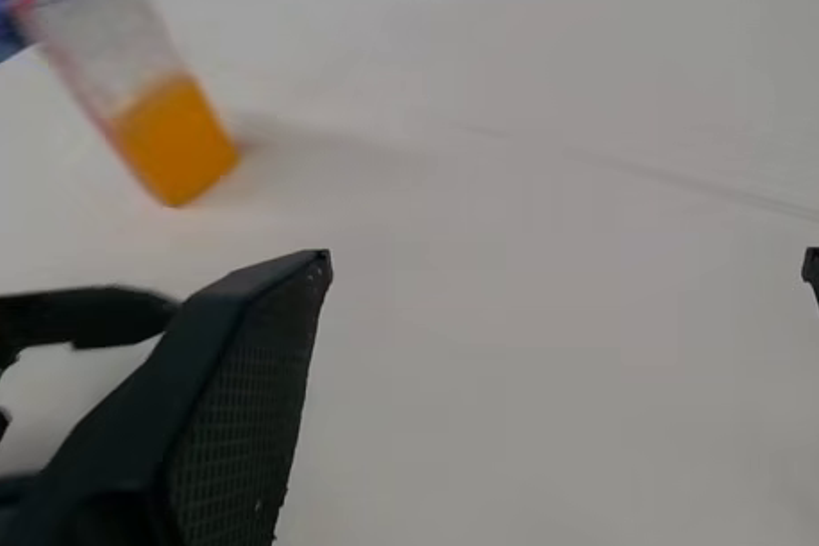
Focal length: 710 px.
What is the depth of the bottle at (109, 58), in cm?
39.0
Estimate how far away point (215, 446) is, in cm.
6.4
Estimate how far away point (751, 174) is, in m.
0.342
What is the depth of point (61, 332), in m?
0.287
